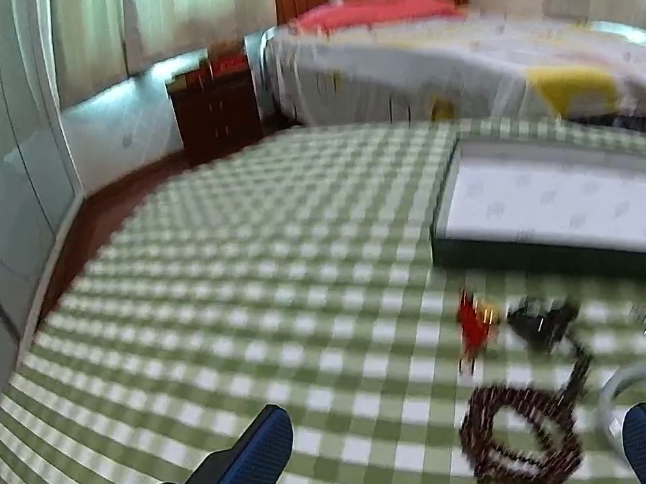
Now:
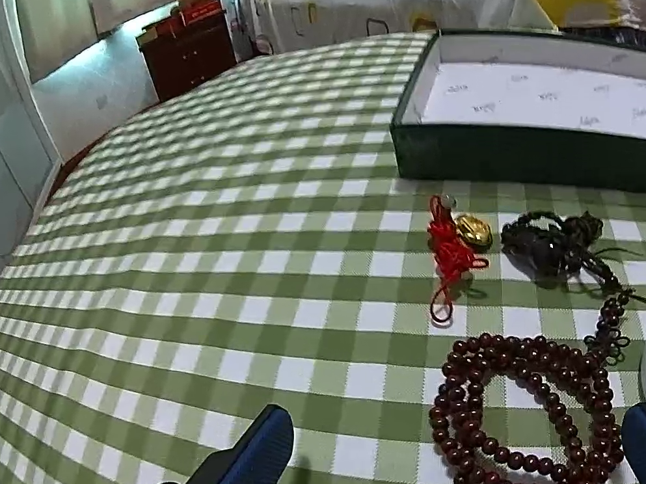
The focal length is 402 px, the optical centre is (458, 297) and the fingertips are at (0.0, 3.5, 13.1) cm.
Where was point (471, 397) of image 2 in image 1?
[485, 420]
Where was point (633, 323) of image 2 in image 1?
[594, 377]
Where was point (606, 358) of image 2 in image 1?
[574, 400]
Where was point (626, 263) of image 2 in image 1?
[594, 332]
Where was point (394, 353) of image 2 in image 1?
[434, 395]
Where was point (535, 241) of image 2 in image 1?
[530, 321]
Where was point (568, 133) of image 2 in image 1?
[562, 238]
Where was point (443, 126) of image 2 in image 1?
[468, 240]
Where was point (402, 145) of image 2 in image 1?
[435, 244]
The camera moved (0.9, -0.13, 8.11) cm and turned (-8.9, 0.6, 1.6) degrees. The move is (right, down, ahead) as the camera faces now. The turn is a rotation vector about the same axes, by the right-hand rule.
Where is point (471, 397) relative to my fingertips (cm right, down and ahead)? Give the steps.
Match in image 1: (485, 420)
Lens distortion: too large to triangulate
Depth ~ 13.3 cm
Right of the camera = (x - centre x) * depth / focal length = (471 - 458) * 13.3 / 402 = 0.4 cm
Down from the camera = (y - centre y) * depth / focal length = (397 - 297) * 13.3 / 402 = 3.3 cm
From the fingertips = (right, down, depth) - fingertips = (0.4, 3.3, 13.3) - (0.0, 3.5, 13.1) = (0.4, -0.2, 0.2) cm
Would the fingertips close on that exact spot? yes
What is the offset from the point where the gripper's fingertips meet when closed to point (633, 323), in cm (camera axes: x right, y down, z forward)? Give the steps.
Match in image 1: (594, 377)
Lens distortion: small
Corrected for the turn = (594, 377) rotated by (8.9, -0.6, -1.6) degrees = (588, 310)
Parallax in x = 588 - 633 = -45 px
Pixels from centre = 588 - 458 = 130 px
Depth = (focal length * move right - pixels from centre * move ahead) / parallax = (402 * 0.9 - 130 * 8.11) / (-45) = (361.8 - 1054.3) / (-45) = -692.5 / (-45) = 15.4 cm
Right of the camera ~ 7.2 cm
Down from the camera ~ 1.1 cm
From the fingertips = (right, down, depth) - fingertips = (7.2, 1.1, 15.4) - (0.0, 3.5, 13.1) = (7.2, -2.4, 2.3) cm
Would the fingertips close on that exact spot? no
